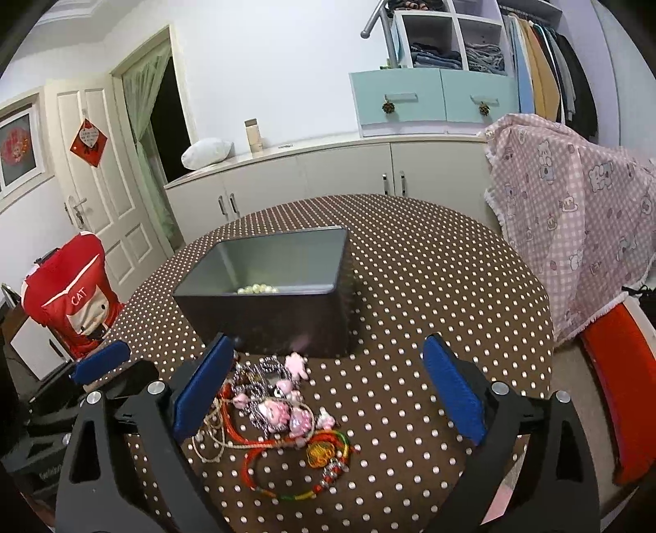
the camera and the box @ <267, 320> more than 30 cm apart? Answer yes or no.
No.
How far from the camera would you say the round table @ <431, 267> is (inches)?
10.3
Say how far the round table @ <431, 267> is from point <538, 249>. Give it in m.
0.666
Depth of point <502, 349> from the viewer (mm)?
157
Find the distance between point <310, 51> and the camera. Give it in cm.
100.1
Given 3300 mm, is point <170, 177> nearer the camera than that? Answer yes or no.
Yes.
